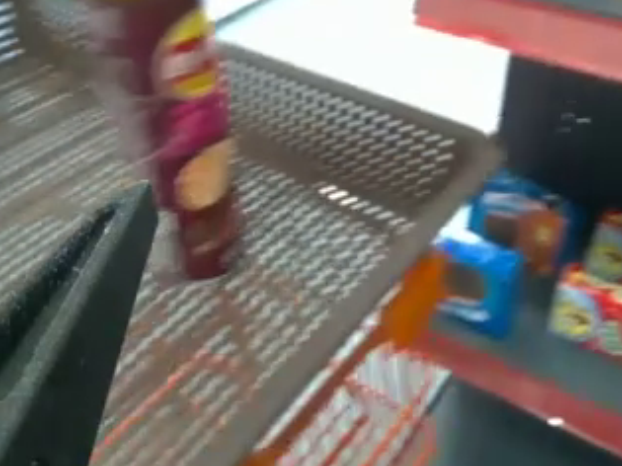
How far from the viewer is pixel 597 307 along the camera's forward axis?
2.293 feet

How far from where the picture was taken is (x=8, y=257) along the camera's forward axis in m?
0.459

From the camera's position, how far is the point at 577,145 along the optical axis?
0.806 metres

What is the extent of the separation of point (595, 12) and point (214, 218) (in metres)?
0.318

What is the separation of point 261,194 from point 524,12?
24.7 cm

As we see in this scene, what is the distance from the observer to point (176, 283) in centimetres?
43.4

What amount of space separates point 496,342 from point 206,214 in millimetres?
453

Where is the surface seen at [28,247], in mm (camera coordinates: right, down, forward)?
(-197, 11, 467)

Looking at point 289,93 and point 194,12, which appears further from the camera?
point 289,93

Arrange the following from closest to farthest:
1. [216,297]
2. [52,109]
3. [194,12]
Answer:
[194,12] → [216,297] → [52,109]

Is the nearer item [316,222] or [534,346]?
[316,222]

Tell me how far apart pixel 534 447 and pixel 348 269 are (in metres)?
0.750

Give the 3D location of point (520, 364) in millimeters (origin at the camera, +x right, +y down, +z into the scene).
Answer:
(238, 149, 714)

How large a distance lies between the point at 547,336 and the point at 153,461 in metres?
0.532

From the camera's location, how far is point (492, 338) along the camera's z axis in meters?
0.737

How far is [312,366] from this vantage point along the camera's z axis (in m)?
0.301

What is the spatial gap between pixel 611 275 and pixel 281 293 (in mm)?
521

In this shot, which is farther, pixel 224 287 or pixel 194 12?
pixel 224 287

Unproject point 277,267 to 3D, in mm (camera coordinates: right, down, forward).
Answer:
(-22, 24, 446)

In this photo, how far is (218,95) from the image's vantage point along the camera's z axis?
1.202 ft

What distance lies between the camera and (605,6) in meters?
0.474

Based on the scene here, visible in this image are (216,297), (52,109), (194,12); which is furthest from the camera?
(52,109)

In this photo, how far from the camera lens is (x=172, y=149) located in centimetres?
36.6
